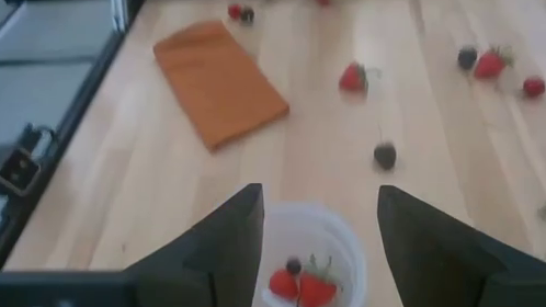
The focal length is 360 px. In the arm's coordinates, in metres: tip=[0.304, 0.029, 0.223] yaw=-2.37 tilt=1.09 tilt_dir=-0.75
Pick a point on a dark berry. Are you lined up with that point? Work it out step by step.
Dark berry: pixel (385, 157)
Going straight down, the gripper lands: below the picture
Gap right in the picture ≈ 0.075 m
Gap up in the picture ≈ 0.193 m
Picture right, in the arm's axes = (cos(yaw), sin(yaw)) = (cos(-2.37), sin(-2.37)) = (-0.717, -0.697)
Picture up, in the arm's axes = (-sin(yaw), cos(yaw)) = (0.697, -0.717)
Move = gap right × picture right + gap up × picture up = 0.075 × (-0.717, -0.697) + 0.193 × (0.697, -0.717) = (0.081, -0.191) m
Target = tip + move = (0.304, 0.029) + (0.081, -0.191) = (0.385, -0.162) m
Distance to move = √(0.081² + (-0.191)²) = 0.207 m
Lined up (within 0.02 m)? 0.207 ≥ 0.02, so no
